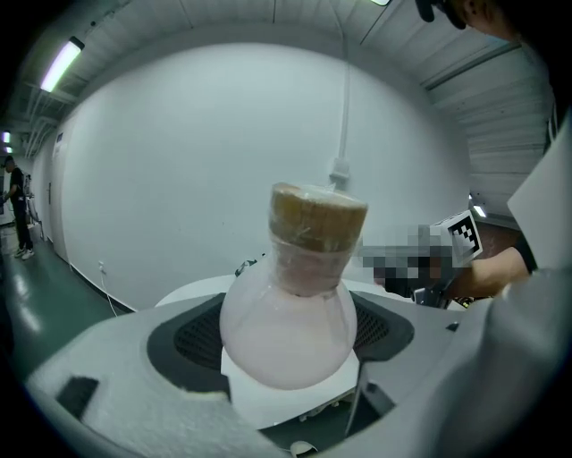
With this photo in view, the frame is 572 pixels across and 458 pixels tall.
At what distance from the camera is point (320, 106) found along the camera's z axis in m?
0.563

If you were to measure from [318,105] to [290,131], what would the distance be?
0.237 meters

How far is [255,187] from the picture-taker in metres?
0.611

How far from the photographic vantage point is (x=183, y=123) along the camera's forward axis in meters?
0.506

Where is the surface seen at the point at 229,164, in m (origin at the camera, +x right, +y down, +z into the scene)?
(-0.273, -0.307, 0.579)

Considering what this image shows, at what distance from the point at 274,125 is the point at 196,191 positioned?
1.659 feet

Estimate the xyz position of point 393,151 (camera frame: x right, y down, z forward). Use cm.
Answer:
(66.1, -47.6, 63.8)

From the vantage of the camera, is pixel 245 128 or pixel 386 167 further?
pixel 386 167

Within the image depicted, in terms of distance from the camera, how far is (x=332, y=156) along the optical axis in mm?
619

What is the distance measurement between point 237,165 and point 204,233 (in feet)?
1.229

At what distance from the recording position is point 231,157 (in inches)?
22.66

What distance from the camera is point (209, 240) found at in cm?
63.1

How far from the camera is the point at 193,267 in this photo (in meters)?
0.645

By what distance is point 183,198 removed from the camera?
58.1 cm

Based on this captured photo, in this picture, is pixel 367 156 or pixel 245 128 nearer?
pixel 245 128

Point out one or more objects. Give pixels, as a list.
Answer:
- round belly (290, 323)
- cork stopper (318, 215)

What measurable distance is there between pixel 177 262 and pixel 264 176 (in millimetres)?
678
